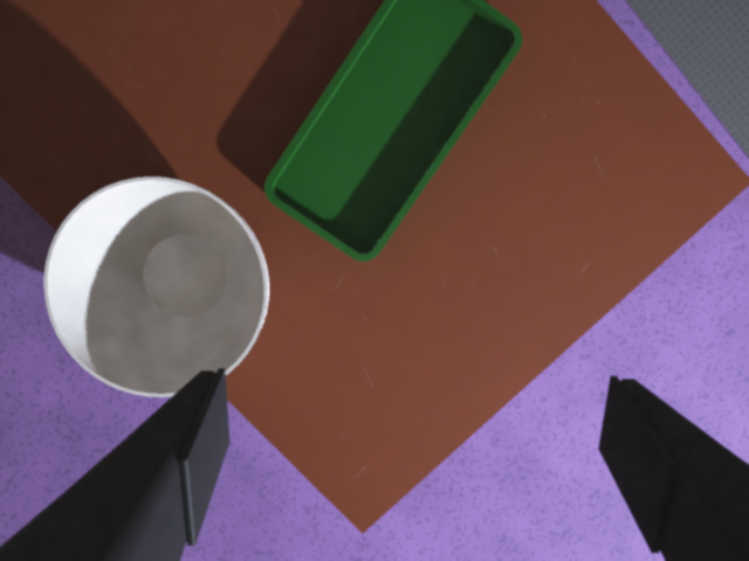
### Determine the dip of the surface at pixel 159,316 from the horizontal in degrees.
42 degrees

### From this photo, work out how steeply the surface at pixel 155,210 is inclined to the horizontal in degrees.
52 degrees

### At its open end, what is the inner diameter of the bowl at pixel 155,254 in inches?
4 inches

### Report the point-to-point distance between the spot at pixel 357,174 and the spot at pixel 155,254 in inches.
5 inches

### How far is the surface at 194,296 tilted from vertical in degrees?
90 degrees

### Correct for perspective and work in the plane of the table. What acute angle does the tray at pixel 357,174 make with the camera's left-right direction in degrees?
55 degrees

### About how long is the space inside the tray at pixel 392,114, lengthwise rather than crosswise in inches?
6 inches

